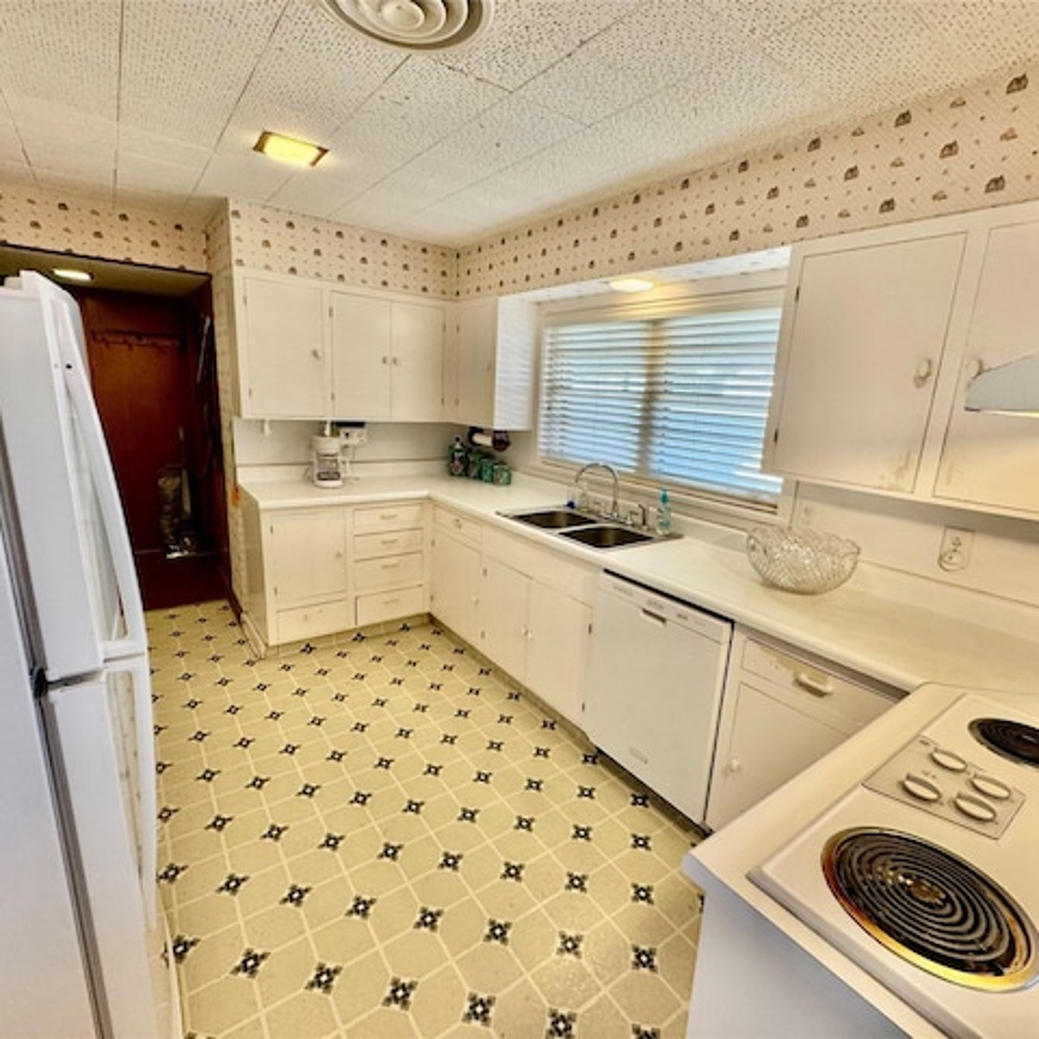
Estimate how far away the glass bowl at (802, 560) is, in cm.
187.5
